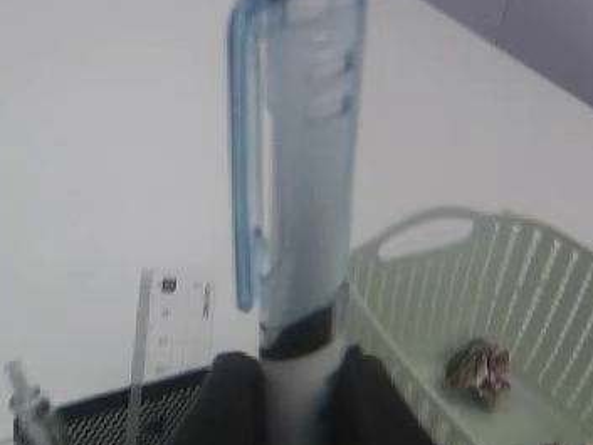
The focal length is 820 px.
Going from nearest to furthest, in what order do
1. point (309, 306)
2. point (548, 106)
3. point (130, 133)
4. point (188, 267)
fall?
1. point (309, 306)
2. point (188, 267)
3. point (130, 133)
4. point (548, 106)

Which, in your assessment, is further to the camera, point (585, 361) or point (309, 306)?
point (585, 361)

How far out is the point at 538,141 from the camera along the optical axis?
2.518 ft

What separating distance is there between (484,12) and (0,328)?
0.91 metres

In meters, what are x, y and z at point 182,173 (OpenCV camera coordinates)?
(-0.087, -0.037, 0.623)

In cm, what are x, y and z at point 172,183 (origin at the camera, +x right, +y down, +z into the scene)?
(-9.2, -2.9, 61.1)

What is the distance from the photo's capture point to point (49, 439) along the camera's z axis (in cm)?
27.0

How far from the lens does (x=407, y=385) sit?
353mm

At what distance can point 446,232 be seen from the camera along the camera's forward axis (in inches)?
24.10

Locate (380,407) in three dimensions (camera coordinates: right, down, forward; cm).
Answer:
(1.0, 2.2, 10.1)

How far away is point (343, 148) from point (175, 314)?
21.2cm

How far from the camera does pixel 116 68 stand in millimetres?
756

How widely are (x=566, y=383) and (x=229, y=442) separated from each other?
0.42m

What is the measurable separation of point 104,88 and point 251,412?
65.3 cm

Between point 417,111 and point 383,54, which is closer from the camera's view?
point 417,111

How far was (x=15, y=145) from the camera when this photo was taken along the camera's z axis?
619 mm

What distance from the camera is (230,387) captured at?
0.351 ft

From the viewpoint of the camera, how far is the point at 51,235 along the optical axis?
0.54 m

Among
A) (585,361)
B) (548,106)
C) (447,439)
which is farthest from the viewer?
(548,106)

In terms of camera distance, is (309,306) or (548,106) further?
(548,106)

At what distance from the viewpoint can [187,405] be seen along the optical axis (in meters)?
0.31

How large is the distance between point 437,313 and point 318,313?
1.258 ft

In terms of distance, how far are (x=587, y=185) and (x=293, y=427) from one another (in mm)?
653
